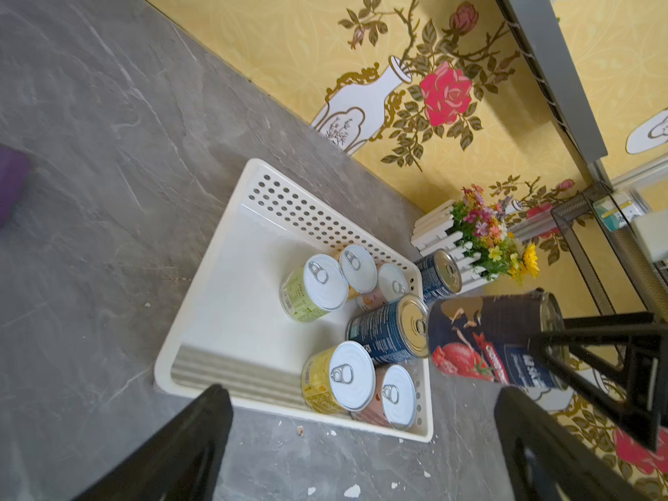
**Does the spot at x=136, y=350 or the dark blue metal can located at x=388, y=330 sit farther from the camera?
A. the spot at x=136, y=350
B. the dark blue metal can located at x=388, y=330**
B

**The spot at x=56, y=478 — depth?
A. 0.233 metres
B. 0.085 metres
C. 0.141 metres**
A

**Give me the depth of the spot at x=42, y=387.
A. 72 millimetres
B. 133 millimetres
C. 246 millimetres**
C

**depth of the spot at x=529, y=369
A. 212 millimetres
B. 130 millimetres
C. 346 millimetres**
A

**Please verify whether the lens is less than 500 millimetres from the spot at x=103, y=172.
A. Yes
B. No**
A

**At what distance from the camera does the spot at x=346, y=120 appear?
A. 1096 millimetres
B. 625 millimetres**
B

